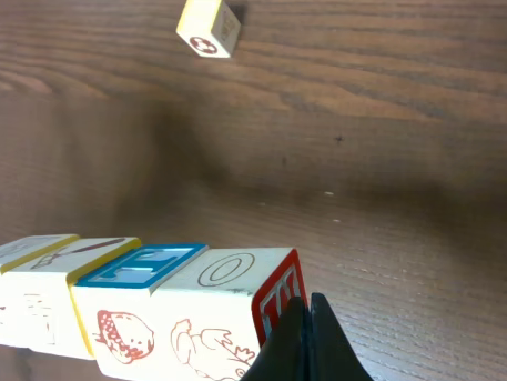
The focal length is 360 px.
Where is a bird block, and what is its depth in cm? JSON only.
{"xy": [208, 27], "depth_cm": 25.6}
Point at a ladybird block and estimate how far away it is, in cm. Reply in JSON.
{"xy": [38, 282], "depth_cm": 11.1}
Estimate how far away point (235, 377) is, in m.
0.089
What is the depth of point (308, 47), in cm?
25.8
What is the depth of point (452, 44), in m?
0.221
